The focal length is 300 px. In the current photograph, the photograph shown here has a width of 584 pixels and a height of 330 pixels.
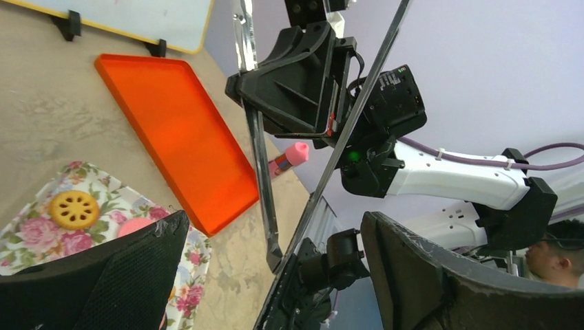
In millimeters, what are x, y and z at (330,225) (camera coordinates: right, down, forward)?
(95, 159, 814)

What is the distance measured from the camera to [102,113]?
15.96 inches

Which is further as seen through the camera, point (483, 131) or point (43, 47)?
point (483, 131)

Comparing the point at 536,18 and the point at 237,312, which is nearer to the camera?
the point at 237,312

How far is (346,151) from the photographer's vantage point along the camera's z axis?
0.359 meters

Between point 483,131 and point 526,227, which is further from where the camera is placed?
point 483,131

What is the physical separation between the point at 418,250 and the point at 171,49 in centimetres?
63.9

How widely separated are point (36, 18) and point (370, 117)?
17.84 inches

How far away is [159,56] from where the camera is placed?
1.765 feet

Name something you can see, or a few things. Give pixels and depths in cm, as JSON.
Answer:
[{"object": "pink-capped marker", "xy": [292, 155], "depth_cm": 59.5}, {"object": "yellow patterned cookie", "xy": [74, 210], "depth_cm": 31.0}, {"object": "tray", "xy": [27, 234], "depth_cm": 27.7}]

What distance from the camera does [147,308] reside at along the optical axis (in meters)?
0.106

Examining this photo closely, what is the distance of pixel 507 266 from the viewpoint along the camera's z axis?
1.514 ft

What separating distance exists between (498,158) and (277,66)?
347 mm

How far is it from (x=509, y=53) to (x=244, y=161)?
23.02 inches

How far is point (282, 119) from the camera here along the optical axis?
0.223 metres

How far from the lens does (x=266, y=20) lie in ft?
2.263

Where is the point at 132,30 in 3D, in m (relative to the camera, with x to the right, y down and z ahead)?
(-0.270, -0.227, 0.484)

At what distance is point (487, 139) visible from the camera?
66.6 centimetres
